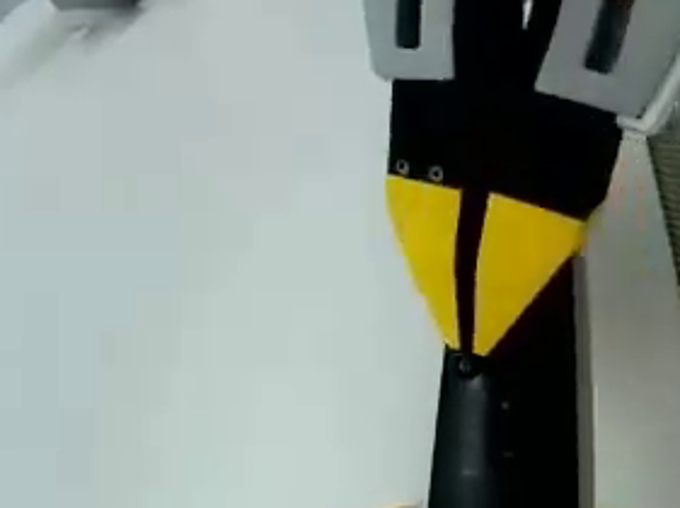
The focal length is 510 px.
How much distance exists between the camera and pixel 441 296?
0.413ft

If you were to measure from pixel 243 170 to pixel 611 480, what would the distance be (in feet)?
0.660

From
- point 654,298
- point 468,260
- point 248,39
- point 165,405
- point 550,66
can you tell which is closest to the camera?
point 550,66

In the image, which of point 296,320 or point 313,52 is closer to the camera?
point 296,320

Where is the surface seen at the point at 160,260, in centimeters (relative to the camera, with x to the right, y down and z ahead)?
(-8.1, 0.2, 22.0)

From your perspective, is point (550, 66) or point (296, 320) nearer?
point (550, 66)

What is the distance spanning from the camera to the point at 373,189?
210 millimetres

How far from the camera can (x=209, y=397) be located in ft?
0.559

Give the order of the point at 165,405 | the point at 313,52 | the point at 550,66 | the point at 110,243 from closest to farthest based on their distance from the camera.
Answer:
1. the point at 550,66
2. the point at 165,405
3. the point at 110,243
4. the point at 313,52

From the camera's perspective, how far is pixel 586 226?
9.8 centimetres

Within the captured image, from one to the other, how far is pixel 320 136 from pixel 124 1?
14.55 inches

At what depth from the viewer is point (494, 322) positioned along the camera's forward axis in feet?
0.391

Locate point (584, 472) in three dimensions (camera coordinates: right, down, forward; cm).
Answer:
(6.0, 5.8, 11.3)

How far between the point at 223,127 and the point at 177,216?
0.211 feet

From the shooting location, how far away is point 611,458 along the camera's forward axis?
12.0 centimetres

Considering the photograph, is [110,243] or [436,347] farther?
[110,243]

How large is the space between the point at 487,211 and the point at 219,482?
0.384 ft

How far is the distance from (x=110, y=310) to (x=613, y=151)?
0.666ft

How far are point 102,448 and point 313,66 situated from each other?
0.228 metres

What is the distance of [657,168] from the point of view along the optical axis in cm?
19.4

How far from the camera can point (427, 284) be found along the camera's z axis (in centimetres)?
12.7

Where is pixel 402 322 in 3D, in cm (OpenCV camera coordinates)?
(2.1, 2.3, 16.8)

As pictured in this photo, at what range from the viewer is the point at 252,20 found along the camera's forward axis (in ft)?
1.195
